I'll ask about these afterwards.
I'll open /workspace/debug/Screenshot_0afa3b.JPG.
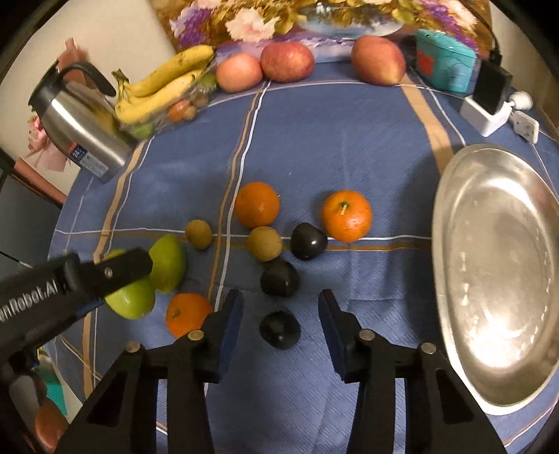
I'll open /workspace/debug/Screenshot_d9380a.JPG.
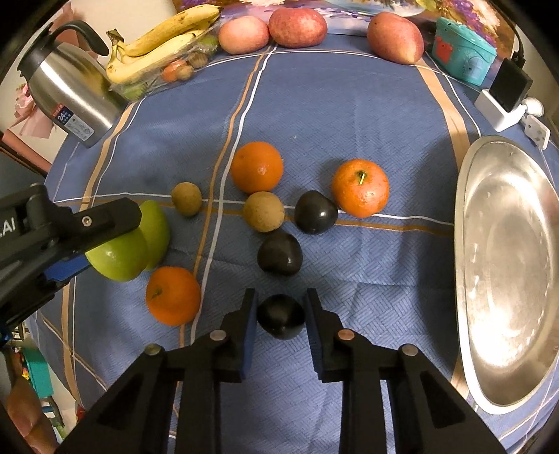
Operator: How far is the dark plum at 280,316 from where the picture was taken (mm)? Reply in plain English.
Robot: I'd say 108 mm.
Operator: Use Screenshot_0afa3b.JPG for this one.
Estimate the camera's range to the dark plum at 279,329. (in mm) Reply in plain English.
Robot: Roughly 125 mm.
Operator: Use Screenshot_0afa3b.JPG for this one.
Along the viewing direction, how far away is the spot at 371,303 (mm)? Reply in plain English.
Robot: Somewhere near 131 mm.
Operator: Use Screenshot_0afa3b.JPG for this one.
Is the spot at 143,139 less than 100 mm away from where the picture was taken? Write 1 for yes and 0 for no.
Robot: 0
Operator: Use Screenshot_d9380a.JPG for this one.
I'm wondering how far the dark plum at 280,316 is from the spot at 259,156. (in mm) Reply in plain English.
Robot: approx 96 mm
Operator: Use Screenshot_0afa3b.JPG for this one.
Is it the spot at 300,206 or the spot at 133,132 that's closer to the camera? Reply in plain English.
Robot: I'd say the spot at 300,206.
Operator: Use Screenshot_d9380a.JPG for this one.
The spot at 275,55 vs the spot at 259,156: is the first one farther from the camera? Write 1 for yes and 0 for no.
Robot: 1
